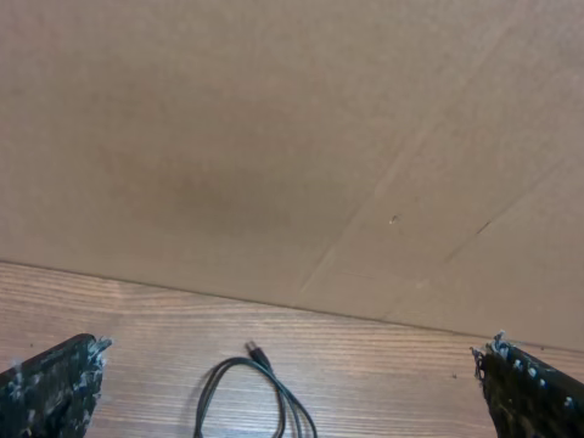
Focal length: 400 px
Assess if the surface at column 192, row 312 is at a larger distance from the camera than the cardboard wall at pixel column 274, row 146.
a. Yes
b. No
a
